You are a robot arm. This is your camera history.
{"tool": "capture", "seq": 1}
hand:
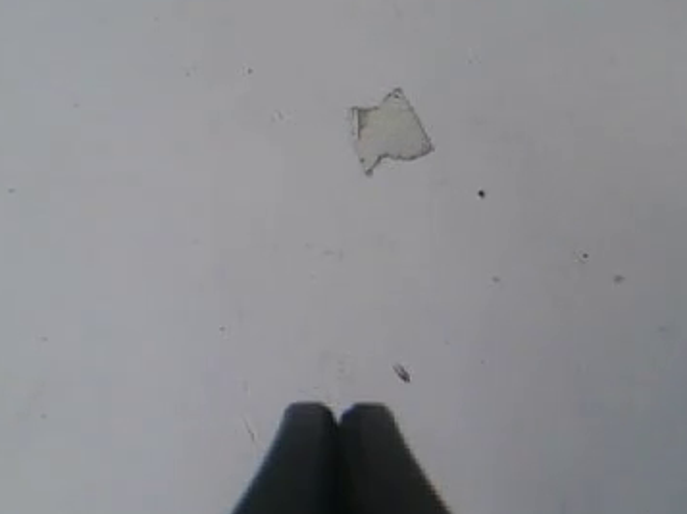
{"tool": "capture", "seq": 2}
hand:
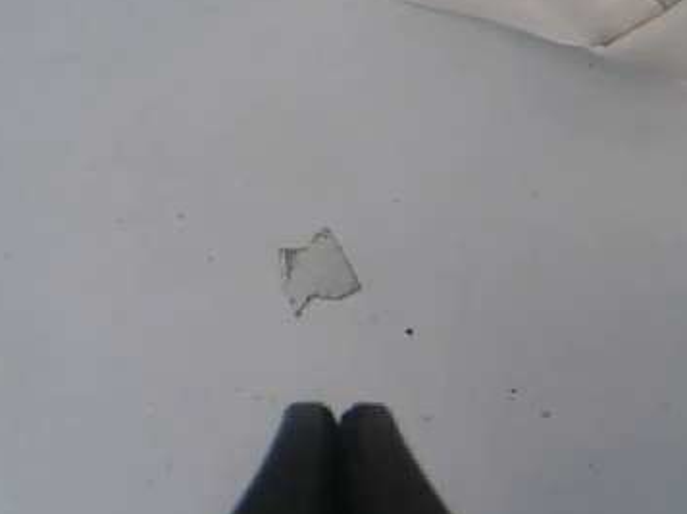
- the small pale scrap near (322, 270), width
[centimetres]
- Approximately 2.1 centimeters
